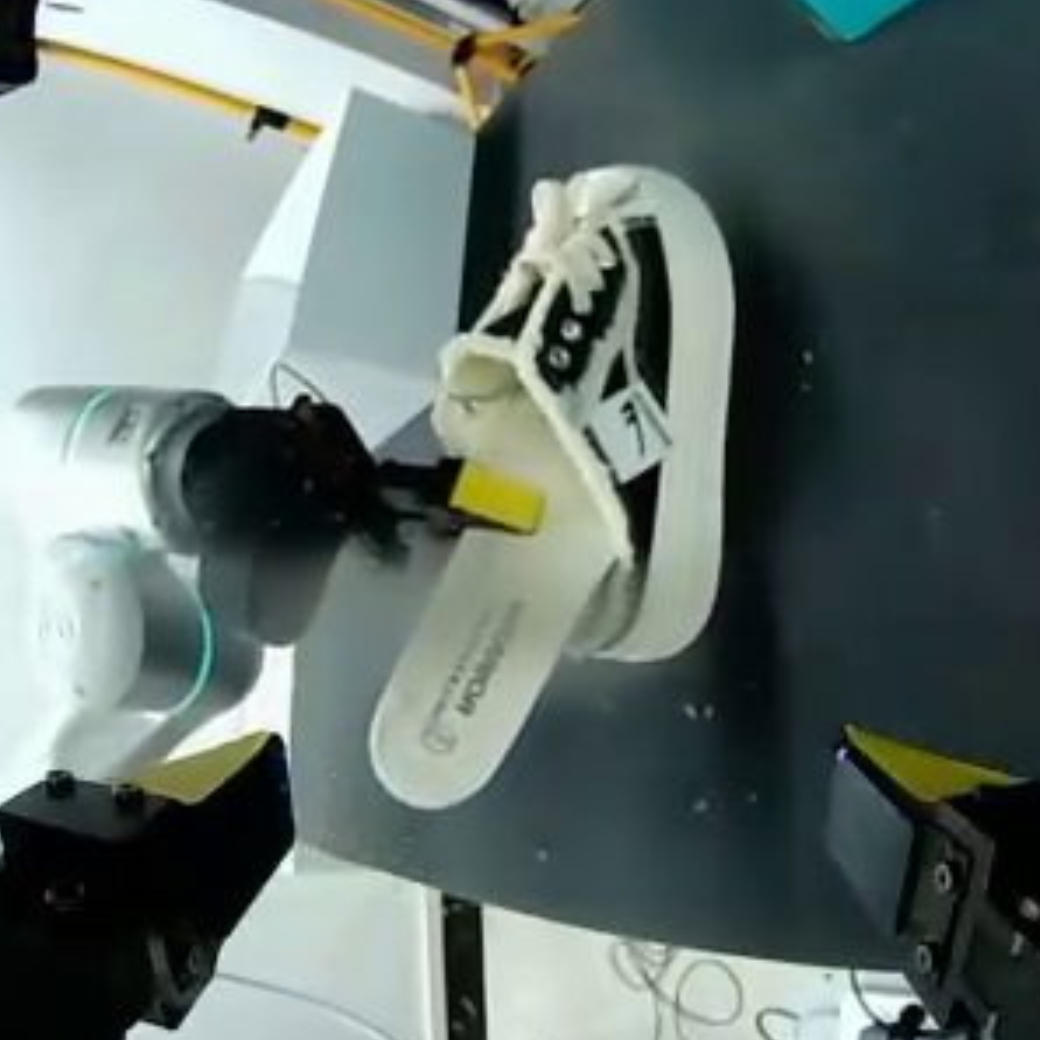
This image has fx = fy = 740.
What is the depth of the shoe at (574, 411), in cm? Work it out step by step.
Real size ≈ 13.5 cm
Edges: (439, 403), (726, 420)
Size in pixels = √((726 - 439)² + (420 - 403)²) = 288 px
Distance = focal length · real size / size in pixels = 740 · 13.5 / 288 = 34.7 cm
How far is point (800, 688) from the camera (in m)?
0.274
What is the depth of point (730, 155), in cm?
37.2
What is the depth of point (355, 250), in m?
0.565
